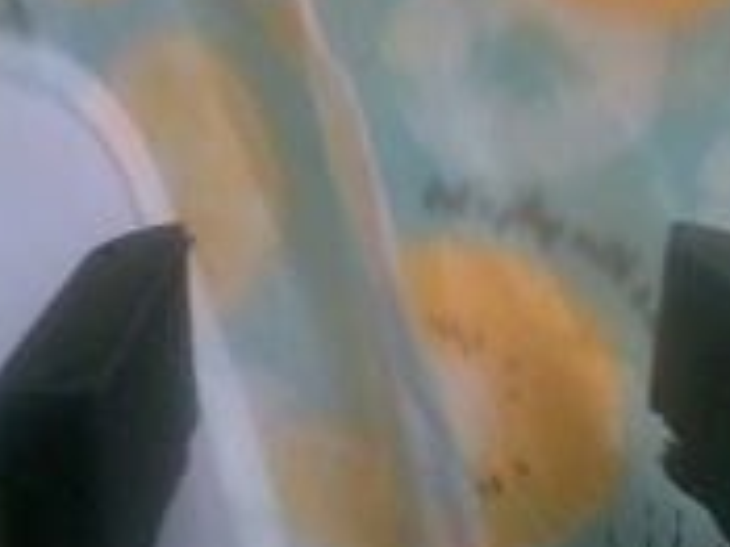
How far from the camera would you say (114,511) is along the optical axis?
0.238 feet

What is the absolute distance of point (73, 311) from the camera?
84mm

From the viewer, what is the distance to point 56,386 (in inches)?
2.74

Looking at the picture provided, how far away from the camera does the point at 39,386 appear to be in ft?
0.229
